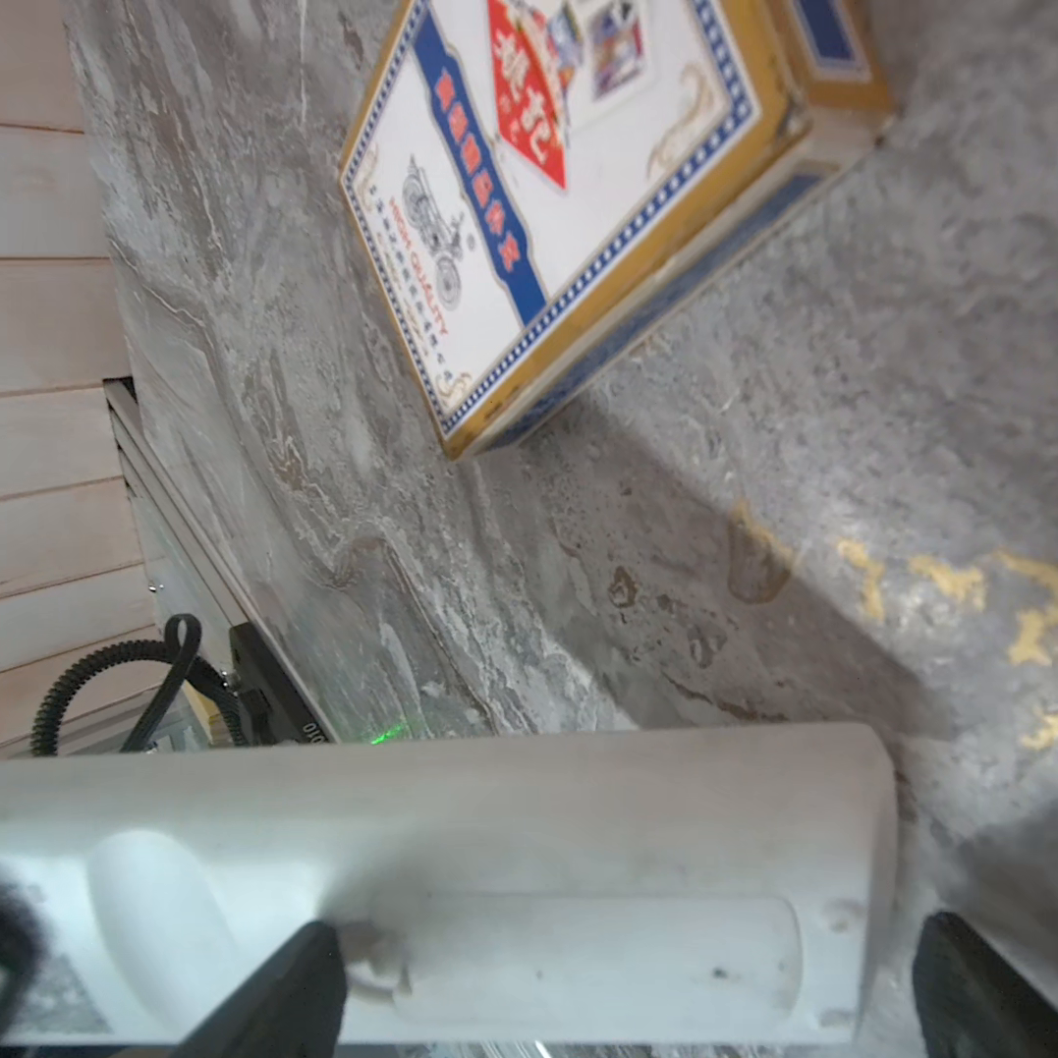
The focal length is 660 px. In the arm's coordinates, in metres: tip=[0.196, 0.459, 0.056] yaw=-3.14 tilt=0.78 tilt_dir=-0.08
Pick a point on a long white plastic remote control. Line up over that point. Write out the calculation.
Long white plastic remote control: at (540, 816)
Spot straight below the gripper: (617, 955)
Gap right in the image ≈ -0.011 m
Gap up in the image ≈ 0.020 m
Image right, in the arm's axes = (cos(yaw), sin(yaw)) = (cos(-3.14), sin(-3.14)) = (-1.000, -0.002)
Image up, in the arm's axes = (-sin(yaw), cos(yaw)) = (0.002, -1.000)
Move = gap right × image right + gap up × image up = -0.011 × (-1.000, -0.002) + 0.020 × (0.002, -1.000) = (0.011, -0.020) m
Goal = tip + move = (0.196, 0.459) + (0.011, -0.020) = (0.207, 0.439) m
Length of the move = √(0.011² + (-0.020)²) = 0.023 m
Lined up already (within 0.02 m)? 0.023 ≥ 0.02, so no
